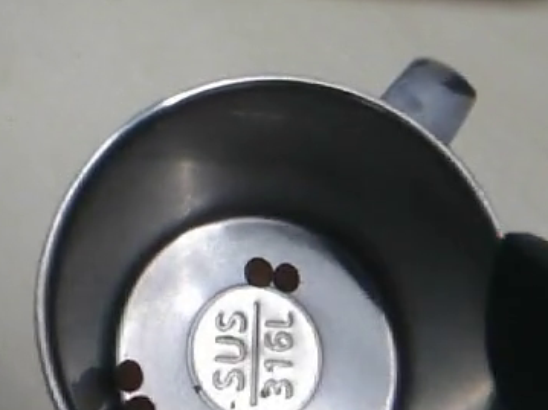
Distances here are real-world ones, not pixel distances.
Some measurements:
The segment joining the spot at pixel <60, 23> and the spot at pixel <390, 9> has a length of 4 inches.
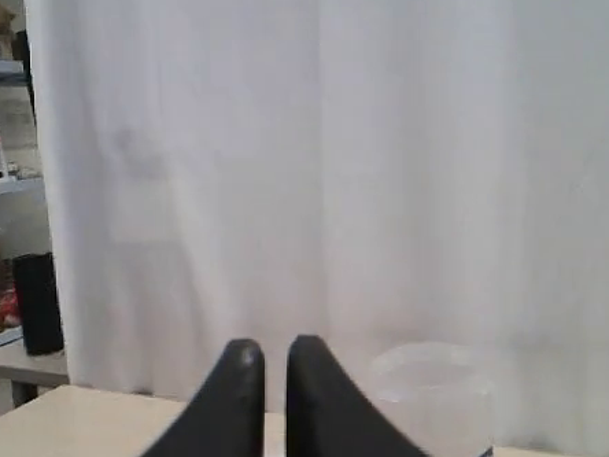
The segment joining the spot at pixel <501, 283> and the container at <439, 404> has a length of 11 inches.
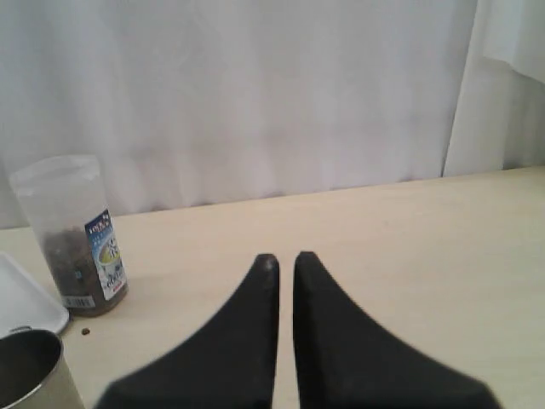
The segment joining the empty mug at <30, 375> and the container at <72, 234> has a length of 5 inches.
